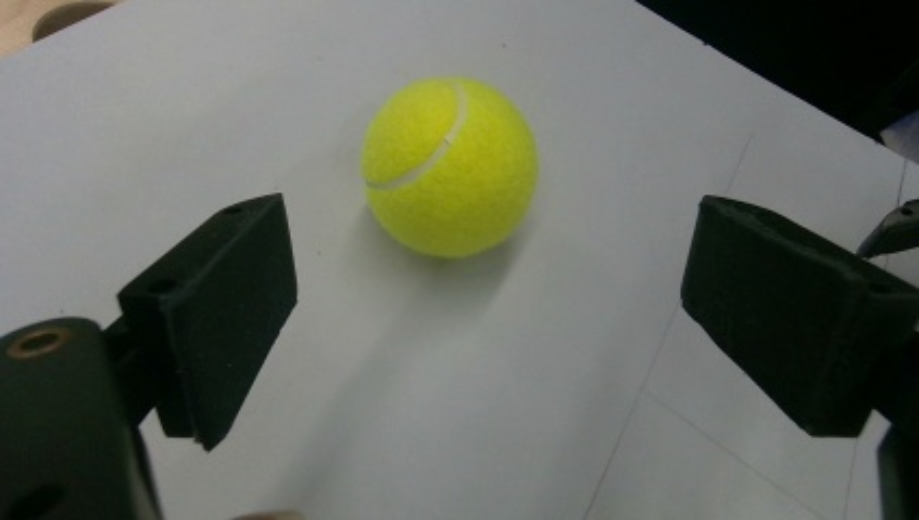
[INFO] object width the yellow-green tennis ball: 61 mm.
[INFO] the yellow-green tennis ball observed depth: 150 mm.
